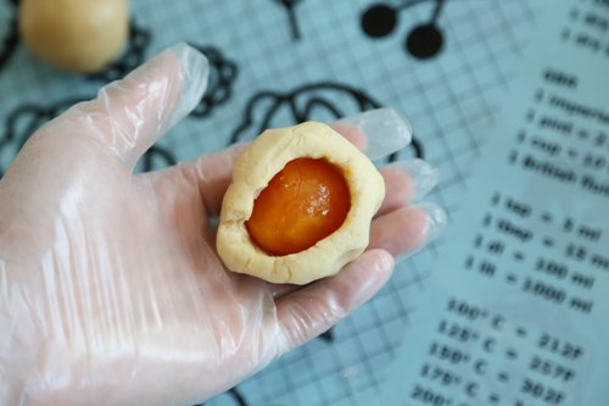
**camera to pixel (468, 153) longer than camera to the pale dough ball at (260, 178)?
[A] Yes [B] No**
[A]

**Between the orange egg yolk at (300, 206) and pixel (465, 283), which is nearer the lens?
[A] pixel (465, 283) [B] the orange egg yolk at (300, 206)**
[B]

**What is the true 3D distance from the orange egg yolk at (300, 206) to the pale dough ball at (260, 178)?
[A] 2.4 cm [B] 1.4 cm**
[B]

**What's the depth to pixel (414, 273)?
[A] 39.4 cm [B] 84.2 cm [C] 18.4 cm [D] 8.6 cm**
[A]

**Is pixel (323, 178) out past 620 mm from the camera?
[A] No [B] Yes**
[A]

